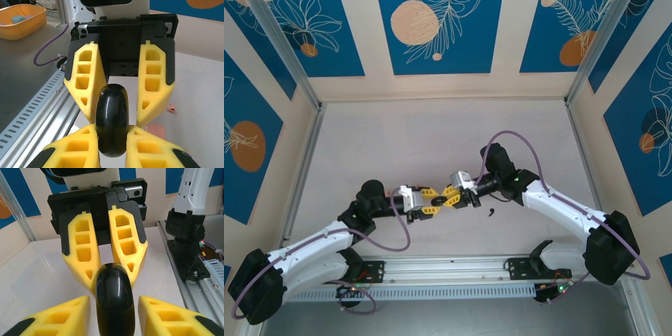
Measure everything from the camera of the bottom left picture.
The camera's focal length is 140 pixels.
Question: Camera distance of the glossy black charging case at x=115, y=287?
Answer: 3.0 inches

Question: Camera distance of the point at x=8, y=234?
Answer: 27.5 inches

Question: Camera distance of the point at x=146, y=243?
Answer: 4.1 inches

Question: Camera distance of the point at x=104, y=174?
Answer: 5.0 inches

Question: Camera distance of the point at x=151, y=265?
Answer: 17.0 inches

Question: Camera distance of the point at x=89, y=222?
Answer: 4.3 inches

